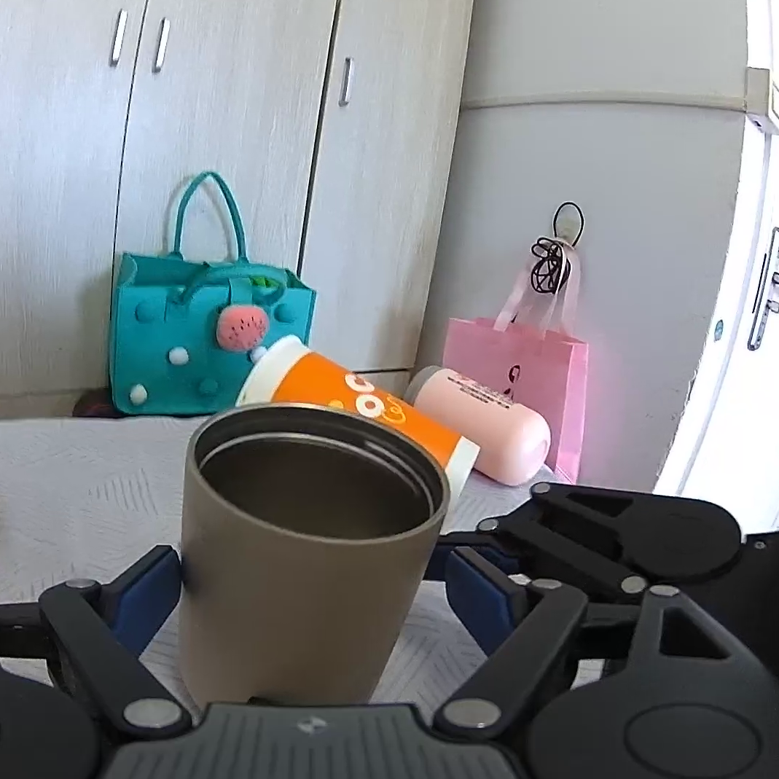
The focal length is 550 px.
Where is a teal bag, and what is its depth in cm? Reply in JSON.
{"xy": [170, 365], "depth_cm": 75.3}
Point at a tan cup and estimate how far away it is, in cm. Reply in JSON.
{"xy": [315, 513], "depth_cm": 18.1}
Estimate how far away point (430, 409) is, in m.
0.417
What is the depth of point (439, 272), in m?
1.220
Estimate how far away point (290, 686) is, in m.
0.129
